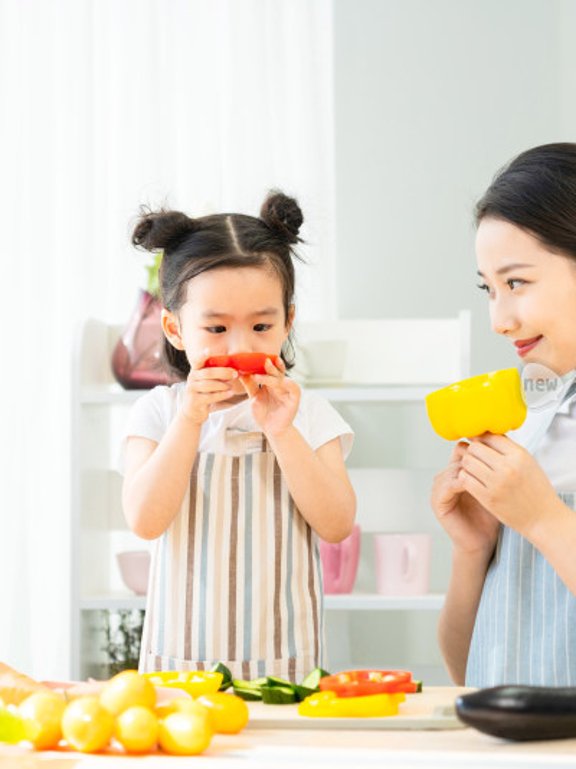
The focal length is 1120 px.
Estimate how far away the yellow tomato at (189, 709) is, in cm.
82.8
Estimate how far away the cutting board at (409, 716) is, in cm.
90.3
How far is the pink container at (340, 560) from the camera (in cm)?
248.2
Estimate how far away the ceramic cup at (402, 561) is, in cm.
247.7
